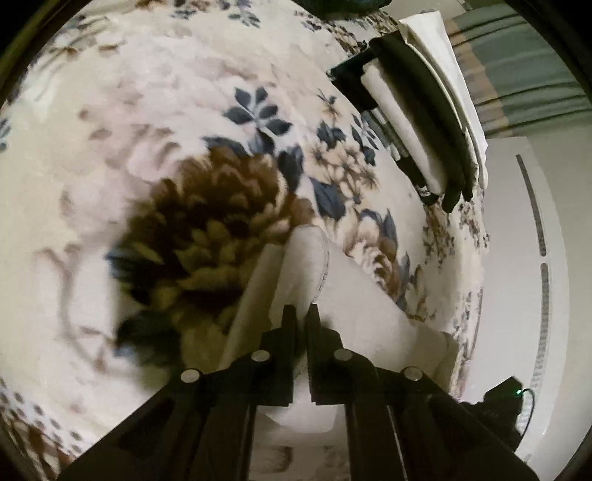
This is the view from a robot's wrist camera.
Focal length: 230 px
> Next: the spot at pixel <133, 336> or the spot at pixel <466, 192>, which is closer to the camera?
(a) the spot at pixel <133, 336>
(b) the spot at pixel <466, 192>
a
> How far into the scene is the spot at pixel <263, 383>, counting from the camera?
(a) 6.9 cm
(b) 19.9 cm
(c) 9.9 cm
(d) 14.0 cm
a
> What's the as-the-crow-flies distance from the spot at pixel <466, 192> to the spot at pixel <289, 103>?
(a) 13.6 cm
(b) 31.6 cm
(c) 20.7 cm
b
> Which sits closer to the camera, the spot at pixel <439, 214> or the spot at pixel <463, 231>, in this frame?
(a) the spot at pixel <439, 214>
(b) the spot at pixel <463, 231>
a
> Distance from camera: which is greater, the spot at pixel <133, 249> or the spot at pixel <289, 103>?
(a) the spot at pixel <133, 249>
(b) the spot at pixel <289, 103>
b
